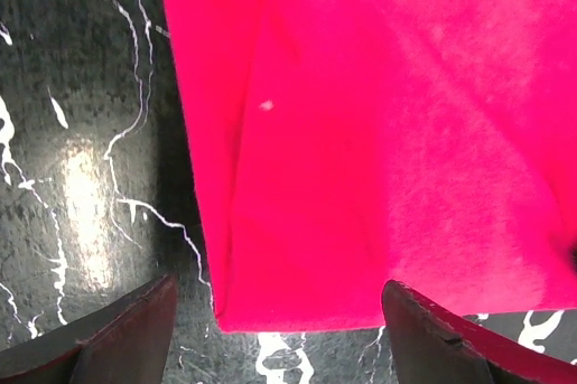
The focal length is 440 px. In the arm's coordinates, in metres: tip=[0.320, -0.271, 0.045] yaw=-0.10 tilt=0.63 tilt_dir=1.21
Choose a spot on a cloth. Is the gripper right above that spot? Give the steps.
Cloth: pixel (424, 125)
Spot straight below the gripper: (271, 274)
Gap right in the picture ~ 0.057 m
Gap up in the picture ~ 0.055 m
Picture right, in the arm's axes = (cos(yaw), sin(yaw)) = (cos(-0.10), sin(-0.10)) = (0.995, -0.100)
Picture up, in the arm's axes = (-sin(yaw), cos(yaw)) = (0.100, 0.995)
Move = gap right * picture right + gap up * picture up = 0.057 * (0.995, -0.100) + 0.055 * (0.100, 0.995) = (0.062, 0.049) m
Target = tip + move = (0.320, -0.271) + (0.062, 0.049) = (0.382, -0.222) m
Length of the move = sqrt(0.062**2 + 0.049**2) = 0.079 m
Lined up (within 0.02 m)? 0.079 >= 0.02, so no
